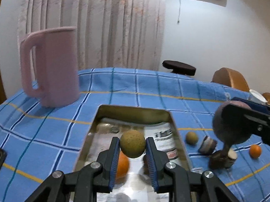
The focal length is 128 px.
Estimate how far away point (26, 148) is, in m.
0.176
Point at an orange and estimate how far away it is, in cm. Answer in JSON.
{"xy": [122, 165], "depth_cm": 15.7}
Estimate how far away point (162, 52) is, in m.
2.456
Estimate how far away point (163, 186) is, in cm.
6.4
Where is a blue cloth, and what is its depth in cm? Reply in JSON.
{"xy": [46, 131], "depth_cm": 22.7}
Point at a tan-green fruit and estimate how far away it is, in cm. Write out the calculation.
Pixel: (132, 146)
Endpoints: (132, 129), (132, 158)
Span in pixels = 158 - 129 = 29 px
Physical span ≈ 2.7 cm
Depth = focal length · physical span / span in pixels = 128 · 2.7 / 29 = 11.9 cm
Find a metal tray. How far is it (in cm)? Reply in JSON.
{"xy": [134, 111], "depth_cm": 26.6}
